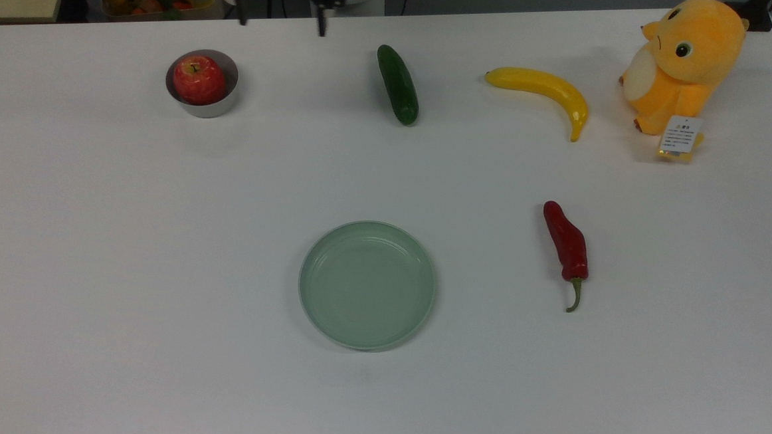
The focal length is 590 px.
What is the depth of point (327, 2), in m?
0.65
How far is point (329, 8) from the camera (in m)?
0.65
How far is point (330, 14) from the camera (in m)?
0.67
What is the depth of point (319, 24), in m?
0.67
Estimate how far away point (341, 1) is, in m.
0.64
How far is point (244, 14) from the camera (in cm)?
68.1
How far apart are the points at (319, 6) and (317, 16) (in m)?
0.01
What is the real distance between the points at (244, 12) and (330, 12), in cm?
10.1
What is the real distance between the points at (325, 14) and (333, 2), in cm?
2.4
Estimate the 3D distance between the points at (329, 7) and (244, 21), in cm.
10.7
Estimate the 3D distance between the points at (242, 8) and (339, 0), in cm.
11.8
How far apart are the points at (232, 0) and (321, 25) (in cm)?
10.2
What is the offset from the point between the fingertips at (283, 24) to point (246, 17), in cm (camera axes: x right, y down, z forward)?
-4.2, -0.8, -0.1
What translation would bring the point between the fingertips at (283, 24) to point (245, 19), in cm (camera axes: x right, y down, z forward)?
-4.3, -0.5, -0.3
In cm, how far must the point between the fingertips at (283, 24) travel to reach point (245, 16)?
4.4
